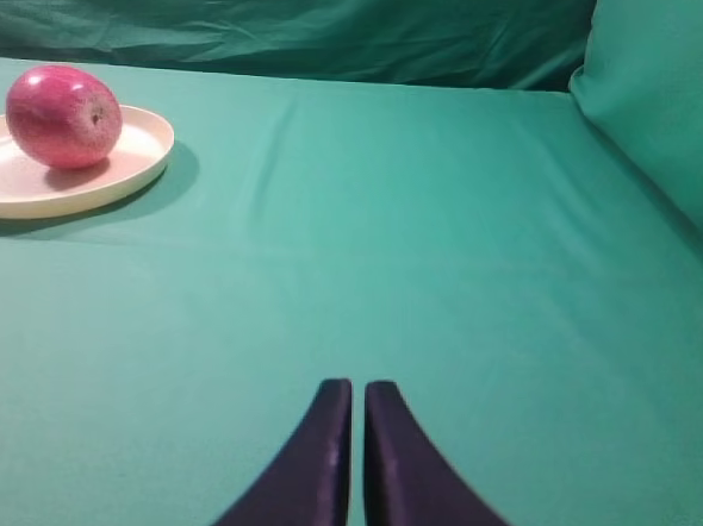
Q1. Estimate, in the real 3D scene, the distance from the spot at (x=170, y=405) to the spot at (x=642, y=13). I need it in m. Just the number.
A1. 0.486

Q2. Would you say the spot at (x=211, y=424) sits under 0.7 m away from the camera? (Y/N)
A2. Y

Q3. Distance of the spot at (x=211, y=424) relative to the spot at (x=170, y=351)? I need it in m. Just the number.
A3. 0.058

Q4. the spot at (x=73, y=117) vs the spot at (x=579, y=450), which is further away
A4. spot at (x=73, y=117)

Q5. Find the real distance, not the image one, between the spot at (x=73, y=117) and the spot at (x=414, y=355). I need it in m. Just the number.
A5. 0.314

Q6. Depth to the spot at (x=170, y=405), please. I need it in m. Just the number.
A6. 0.301

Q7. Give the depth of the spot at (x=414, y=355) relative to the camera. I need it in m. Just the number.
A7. 0.331

